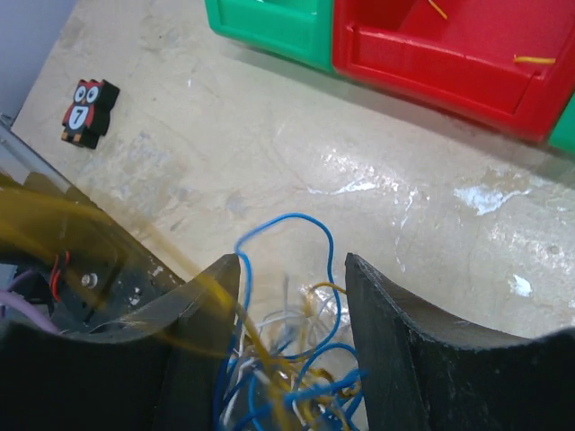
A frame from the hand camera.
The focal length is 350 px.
When the owl card at (86, 118) is dragged toward the photo's centre, which side of it trails, right or left? -> Left.
In a horizontally flipped, selfie-style version of this photo, is the red plastic bin at (452, 63) on the left or right? -> Left.
Should someone behind the camera, looking the same way, grab the red plastic bin at (452, 63) with their left or right hand if they want to reach across their body? -> Left.
